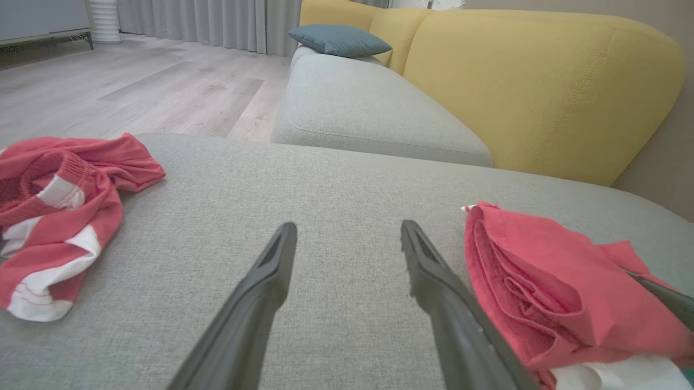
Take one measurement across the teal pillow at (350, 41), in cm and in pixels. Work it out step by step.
Real size ~ 66.3 cm
Edge pixels: (288, 31), (391, 49)
Size in pixels = sqrt((391 - 288)**2 + (49 - 31)**2) = 105 px
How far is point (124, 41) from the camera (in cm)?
256.6
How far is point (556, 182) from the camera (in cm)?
46.6
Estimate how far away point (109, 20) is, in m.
2.298
